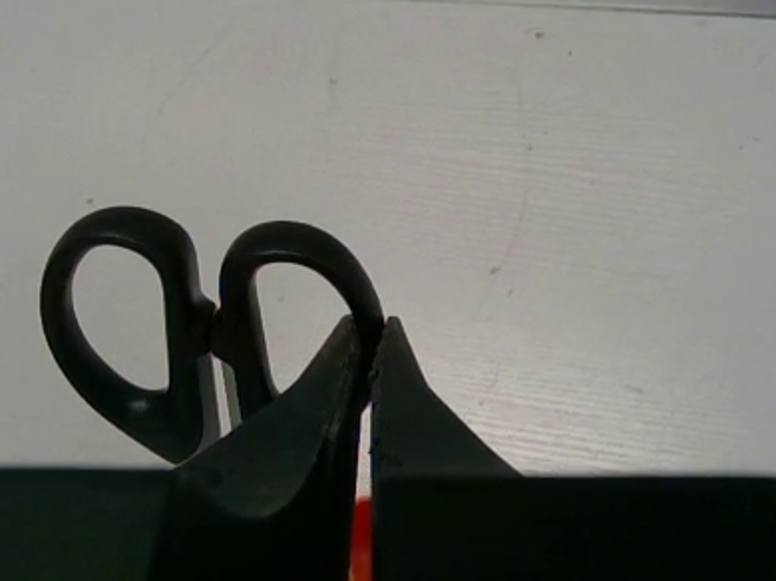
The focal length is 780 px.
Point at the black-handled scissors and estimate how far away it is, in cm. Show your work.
Position in the image: (172, 418)
Edges: (67, 376), (323, 232)
Apparent span = √((323 − 67)² + (376 − 232)²) = 294 px
True span ≈ 5.8 cm
Distance = focal length × true span ÷ apparent span = 780 × 5.8 ÷ 294 = 15.4 cm
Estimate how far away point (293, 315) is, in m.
0.45
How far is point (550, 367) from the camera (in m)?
0.41
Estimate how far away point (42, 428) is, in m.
0.45
